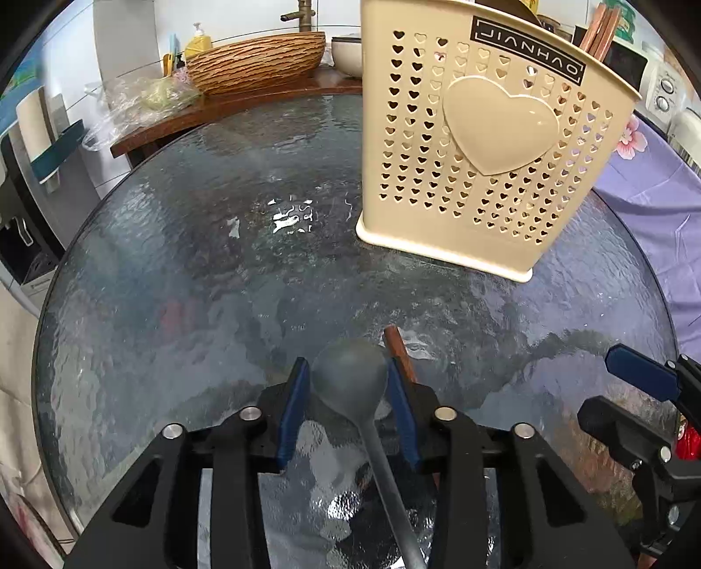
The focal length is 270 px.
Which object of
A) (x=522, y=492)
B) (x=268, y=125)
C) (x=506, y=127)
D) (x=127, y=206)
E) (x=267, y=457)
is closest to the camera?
(x=522, y=492)

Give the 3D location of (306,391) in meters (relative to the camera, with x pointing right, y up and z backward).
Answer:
(-0.018, -0.040, -0.105)

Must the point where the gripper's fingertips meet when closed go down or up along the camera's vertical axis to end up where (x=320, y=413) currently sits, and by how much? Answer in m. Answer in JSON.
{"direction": "down", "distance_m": 0.022}

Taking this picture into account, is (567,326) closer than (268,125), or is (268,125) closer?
(567,326)

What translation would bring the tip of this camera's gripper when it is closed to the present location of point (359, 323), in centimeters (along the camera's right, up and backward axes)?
(0.6, 1.9, -1.7)

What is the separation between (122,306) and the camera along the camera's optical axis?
5.81 inches

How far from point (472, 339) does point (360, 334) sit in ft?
0.214

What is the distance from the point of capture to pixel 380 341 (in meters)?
0.141

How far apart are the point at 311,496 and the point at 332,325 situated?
91mm

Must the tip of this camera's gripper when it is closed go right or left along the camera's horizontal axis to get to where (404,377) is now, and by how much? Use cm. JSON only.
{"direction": "right", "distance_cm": 2.2}

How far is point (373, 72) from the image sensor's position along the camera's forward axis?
88 mm

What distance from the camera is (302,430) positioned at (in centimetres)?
11.4

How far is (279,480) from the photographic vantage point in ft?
0.325

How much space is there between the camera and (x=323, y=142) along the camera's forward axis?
0.926ft

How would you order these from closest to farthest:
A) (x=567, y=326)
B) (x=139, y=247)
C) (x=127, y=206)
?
1. (x=567, y=326)
2. (x=139, y=247)
3. (x=127, y=206)

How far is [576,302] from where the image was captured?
0.159 m

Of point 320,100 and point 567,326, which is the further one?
point 320,100

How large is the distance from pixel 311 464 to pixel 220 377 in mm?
65

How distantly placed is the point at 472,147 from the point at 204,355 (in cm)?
17.7

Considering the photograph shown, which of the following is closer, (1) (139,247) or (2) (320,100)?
(1) (139,247)

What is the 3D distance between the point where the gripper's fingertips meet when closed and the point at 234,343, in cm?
6.5

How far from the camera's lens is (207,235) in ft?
0.615

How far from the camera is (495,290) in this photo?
16.2 cm

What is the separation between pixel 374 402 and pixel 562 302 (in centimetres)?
16.2

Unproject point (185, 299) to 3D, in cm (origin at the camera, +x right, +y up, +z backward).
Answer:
(-10.8, -0.3, -15.4)

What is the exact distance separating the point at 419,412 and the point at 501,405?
0.240 ft

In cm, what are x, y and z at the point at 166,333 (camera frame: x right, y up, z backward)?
(-11.5, -2.5, -13.9)
